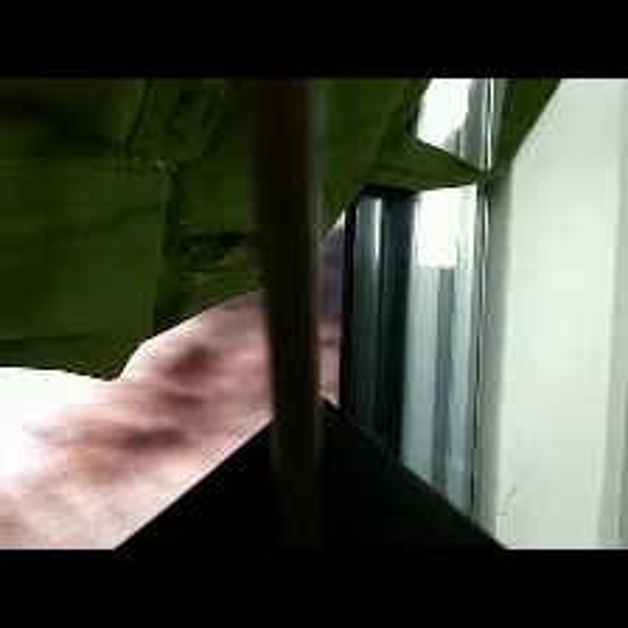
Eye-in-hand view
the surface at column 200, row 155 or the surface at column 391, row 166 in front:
surface at column 200, row 155
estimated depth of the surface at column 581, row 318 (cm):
32.2
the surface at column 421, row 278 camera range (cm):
29.5
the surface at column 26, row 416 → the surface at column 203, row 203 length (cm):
9.9
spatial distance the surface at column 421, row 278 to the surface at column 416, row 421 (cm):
6.3
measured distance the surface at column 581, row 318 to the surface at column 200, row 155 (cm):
20.9
